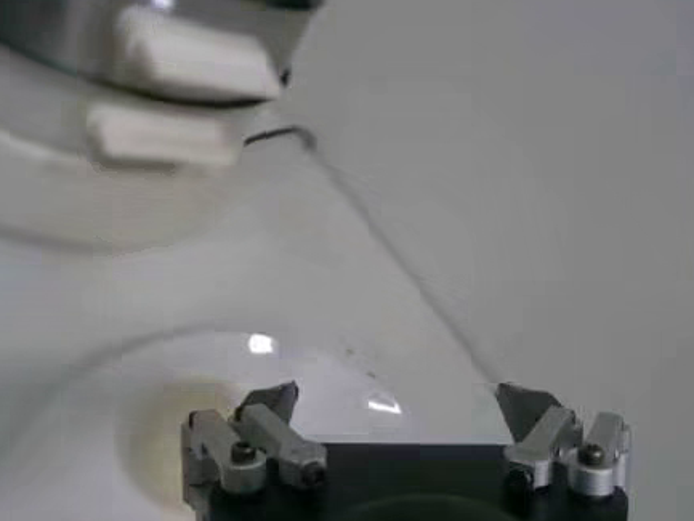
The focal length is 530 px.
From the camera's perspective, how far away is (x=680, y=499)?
16.76 inches

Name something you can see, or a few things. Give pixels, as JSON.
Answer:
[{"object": "steamer", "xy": [98, 85]}]

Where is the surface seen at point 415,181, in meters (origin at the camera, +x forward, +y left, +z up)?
(0.554, -0.074, 0.083)

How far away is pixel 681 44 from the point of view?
1.269 ft

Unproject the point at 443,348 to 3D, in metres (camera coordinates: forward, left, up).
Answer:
(0.496, -0.092, -0.084)

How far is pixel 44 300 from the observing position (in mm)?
341

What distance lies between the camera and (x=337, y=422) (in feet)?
1.269

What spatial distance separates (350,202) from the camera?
1.818ft

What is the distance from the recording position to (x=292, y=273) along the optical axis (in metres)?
0.458

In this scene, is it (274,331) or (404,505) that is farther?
(274,331)

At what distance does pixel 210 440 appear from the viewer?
0.511 feet

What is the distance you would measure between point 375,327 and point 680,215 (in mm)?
268

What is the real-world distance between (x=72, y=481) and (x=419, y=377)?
0.899 ft

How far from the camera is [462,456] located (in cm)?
15.7

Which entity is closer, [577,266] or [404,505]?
[404,505]

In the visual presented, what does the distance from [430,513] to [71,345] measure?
0.915 feet

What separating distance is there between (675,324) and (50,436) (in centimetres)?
45.0

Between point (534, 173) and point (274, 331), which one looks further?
point (534, 173)
